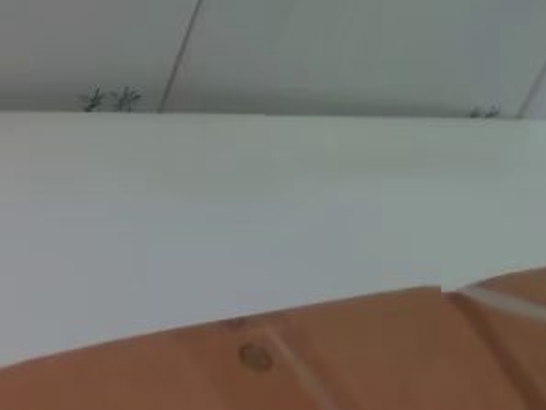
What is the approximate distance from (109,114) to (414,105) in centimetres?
29.6

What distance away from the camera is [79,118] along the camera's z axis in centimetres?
75.7

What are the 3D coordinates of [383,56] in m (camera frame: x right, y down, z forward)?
(0.089, -0.120, 0.896)

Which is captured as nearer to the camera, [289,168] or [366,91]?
[289,168]

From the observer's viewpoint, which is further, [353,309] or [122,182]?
[122,182]

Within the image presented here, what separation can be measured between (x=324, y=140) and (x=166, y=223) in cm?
22.2

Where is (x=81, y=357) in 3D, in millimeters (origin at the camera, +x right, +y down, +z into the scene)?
(-86, 68, 506)

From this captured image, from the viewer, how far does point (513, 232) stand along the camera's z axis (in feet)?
2.682

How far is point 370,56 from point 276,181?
17.6 centimetres

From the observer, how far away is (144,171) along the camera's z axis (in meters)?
0.716

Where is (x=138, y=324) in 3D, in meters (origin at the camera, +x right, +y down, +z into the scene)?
(-0.068, 0.061, 0.570)

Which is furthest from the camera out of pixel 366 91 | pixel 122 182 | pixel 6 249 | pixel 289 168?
pixel 366 91

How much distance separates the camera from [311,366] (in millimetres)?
551

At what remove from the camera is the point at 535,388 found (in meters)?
0.598

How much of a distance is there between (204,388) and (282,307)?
0.407 ft

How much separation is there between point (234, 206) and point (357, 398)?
206 millimetres

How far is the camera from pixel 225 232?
2.240 feet

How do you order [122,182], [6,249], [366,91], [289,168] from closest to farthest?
[6,249] → [122,182] → [289,168] → [366,91]

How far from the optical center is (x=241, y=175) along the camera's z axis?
0.759 meters

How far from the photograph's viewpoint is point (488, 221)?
82.0cm

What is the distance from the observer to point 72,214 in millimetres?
643

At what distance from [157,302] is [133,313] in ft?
0.068

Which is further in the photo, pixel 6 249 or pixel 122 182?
pixel 122 182
